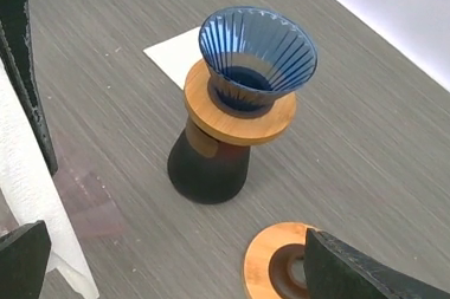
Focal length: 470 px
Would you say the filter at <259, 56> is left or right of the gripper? The filter at <259, 56>? right.
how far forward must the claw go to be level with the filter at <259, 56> 264 millimetres ahead.
